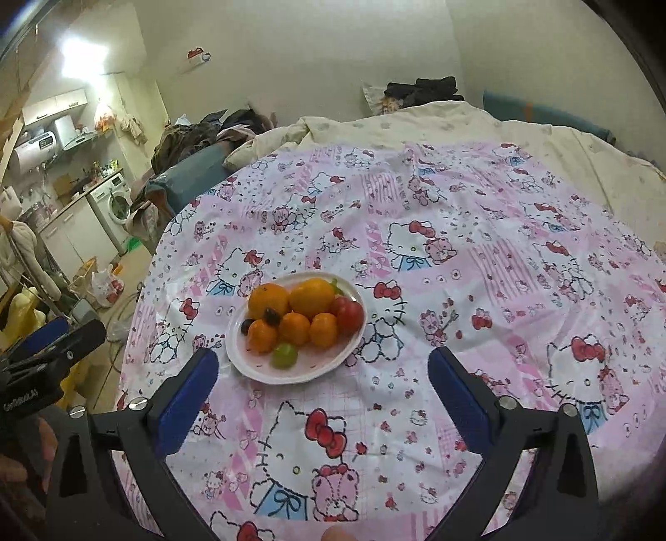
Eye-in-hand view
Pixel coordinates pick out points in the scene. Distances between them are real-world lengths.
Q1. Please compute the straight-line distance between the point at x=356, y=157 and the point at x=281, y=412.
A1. Measured point to point, the point at x=356, y=157 and the point at x=281, y=412 are 742 millimetres apart.

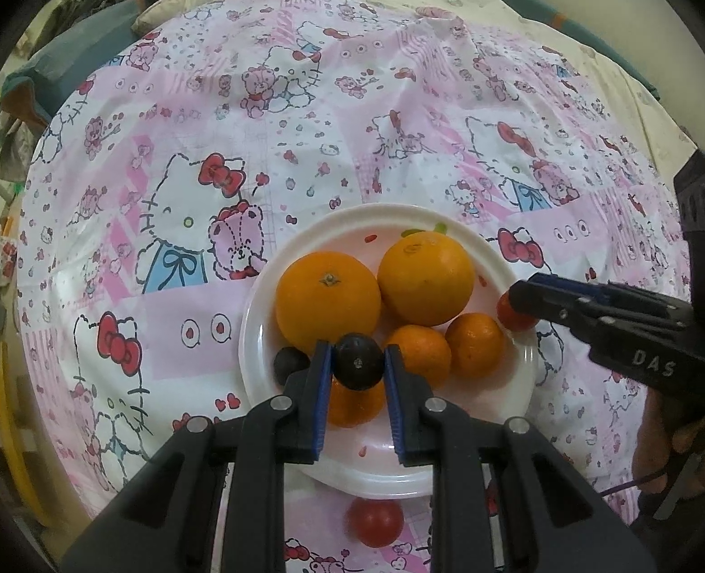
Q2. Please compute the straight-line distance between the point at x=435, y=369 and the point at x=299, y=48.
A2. Measured point to point, the point at x=435, y=369 and the point at x=299, y=48 are 387 millimetres apart.

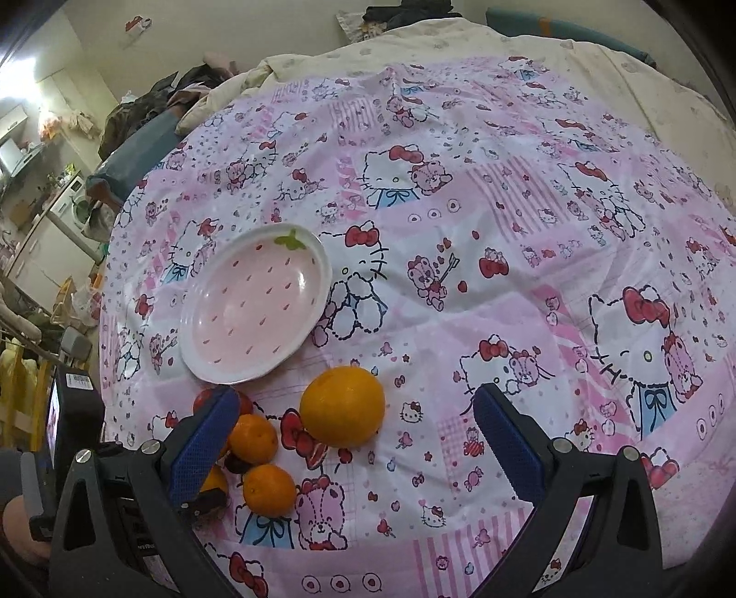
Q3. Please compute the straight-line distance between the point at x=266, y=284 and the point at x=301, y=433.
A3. Measured point to point, the point at x=266, y=284 and the point at x=301, y=433 are 175 millimetres apart.

